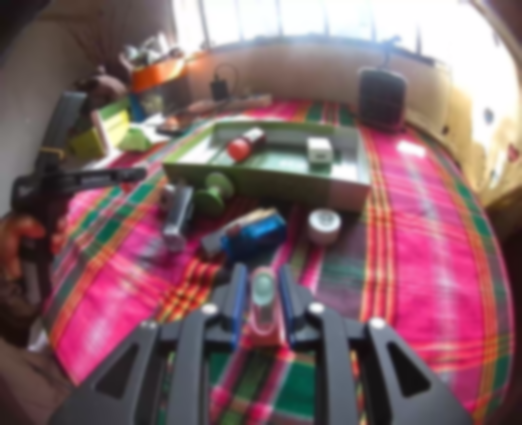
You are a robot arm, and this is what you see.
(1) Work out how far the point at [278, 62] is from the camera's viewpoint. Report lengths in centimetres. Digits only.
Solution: 47.4
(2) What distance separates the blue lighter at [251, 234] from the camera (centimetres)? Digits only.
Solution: 15.5
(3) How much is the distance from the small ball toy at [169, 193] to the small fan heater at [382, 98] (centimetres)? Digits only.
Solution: 41.7
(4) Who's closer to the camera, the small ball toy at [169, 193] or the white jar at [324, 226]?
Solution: white jar
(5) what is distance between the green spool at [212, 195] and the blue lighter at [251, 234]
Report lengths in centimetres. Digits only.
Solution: 5.6
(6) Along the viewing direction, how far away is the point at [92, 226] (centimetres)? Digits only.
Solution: 22.1
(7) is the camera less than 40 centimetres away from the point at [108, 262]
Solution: yes
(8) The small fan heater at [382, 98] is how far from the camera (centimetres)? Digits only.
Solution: 29.5
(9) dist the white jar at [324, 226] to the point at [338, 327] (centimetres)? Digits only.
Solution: 9.9
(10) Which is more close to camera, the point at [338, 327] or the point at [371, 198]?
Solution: point at [338, 327]
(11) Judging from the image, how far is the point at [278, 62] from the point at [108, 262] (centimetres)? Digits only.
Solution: 64.9
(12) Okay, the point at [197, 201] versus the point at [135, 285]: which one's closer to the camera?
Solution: point at [135, 285]
